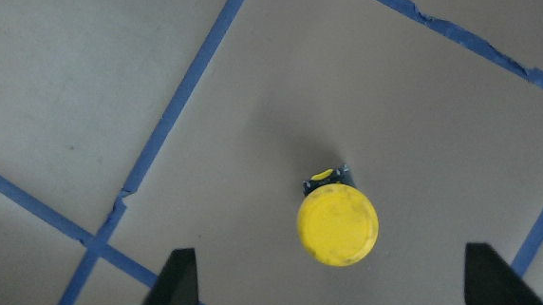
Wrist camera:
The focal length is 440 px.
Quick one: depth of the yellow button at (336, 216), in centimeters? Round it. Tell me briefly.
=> The yellow button at (336, 216) appears at a camera distance of 22 cm.
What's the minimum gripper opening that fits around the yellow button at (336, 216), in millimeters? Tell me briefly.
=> Measured across, the yellow button at (336, 216) comes to 40 mm.
